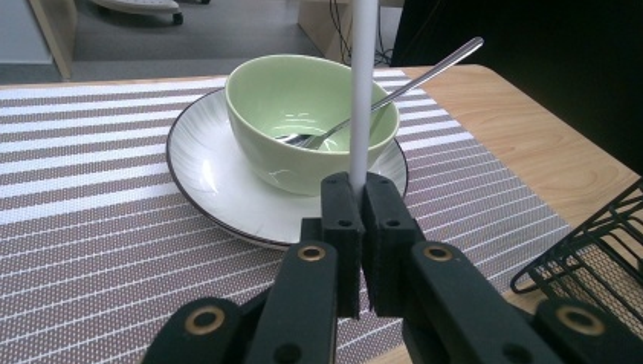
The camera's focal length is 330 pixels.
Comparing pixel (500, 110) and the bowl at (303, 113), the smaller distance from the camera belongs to the bowl at (303, 113).
